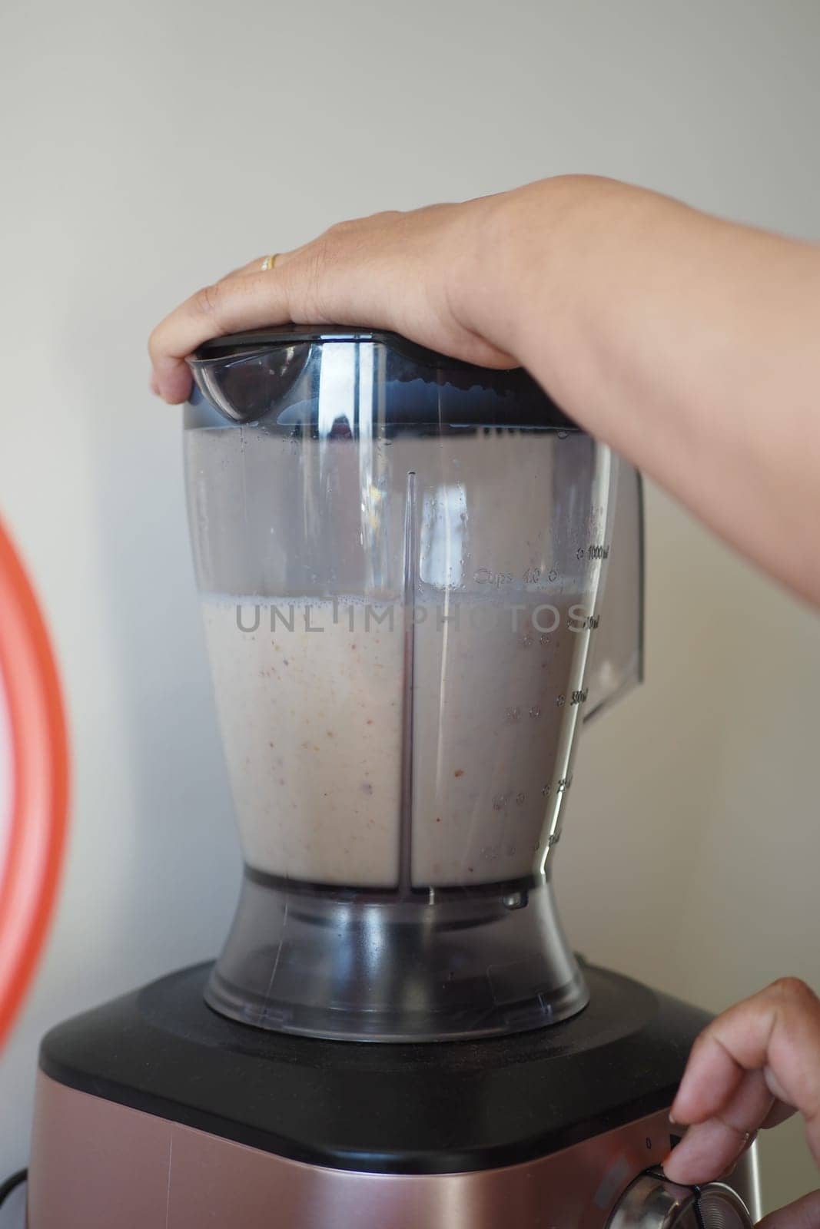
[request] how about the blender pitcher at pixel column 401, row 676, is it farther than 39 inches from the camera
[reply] no
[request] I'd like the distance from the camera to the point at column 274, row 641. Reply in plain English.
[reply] In this image, the depth of the point at column 274, row 641 is roughly 25.1 inches.
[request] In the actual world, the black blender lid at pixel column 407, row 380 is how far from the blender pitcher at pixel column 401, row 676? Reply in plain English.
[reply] The real-world distance between the black blender lid at pixel column 407, row 380 and the blender pitcher at pixel column 401, row 676 is approximately 4.0 inches.
